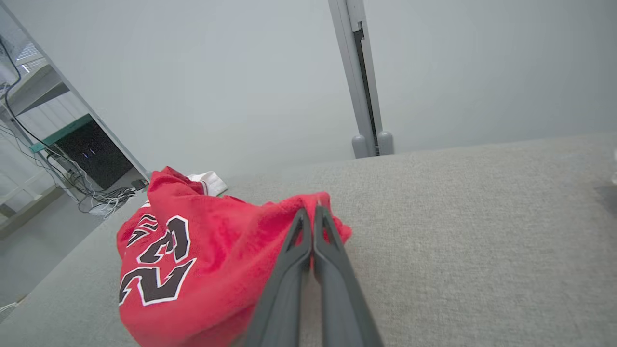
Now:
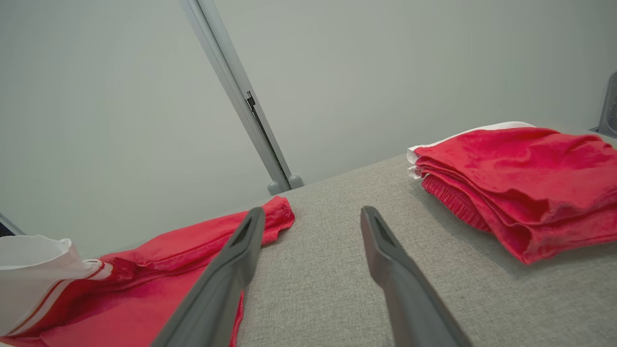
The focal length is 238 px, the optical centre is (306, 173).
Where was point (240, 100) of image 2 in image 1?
[347, 32]
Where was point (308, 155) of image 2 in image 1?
[408, 111]
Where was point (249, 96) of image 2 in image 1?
[359, 28]
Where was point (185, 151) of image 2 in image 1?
[275, 84]
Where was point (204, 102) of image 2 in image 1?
[305, 30]
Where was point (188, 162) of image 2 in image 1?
[276, 96]
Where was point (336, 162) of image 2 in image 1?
[440, 124]
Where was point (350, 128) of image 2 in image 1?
[473, 86]
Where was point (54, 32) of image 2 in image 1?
out of view
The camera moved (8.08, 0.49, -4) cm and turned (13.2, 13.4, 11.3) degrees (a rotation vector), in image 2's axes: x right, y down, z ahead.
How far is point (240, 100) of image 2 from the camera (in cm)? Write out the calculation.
Match in image 1: (347, 32)
Lens distortion: small
Without the rotation = (347, 32) rotated by (-13.2, -13.4, -11.3) degrees = (269, 99)
Disparity in x = 269 - 240 = 29 px
Pixels from centre = 269 - 306 = -37 px
Depth = (focal length * move right - pixels from centre * move ahead) / disparity = (238 * 8.08 - (-37) * (-4)) / 29 = (1923.04 - 148) / 29 = 1775.04 / 29 = 61.2 cm
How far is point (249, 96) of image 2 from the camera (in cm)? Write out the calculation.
Match in image 1: (359, 28)
Lens distortion: small
Without the rotation = (359, 28) rotated by (-13.2, -13.4, -11.3) degrees = (279, 95)
Disparity in x = 279 - 249 = 30 px
Pixels from centre = 279 - 306 = -27 px
Depth = (focal length * move right - pixels from centre * move ahead) / disparity = (238 * 8.08 - (-27) * (-4)) / 30 = (1923.04 - 108) / 30 = 1815.04 / 30 = 60.5 cm
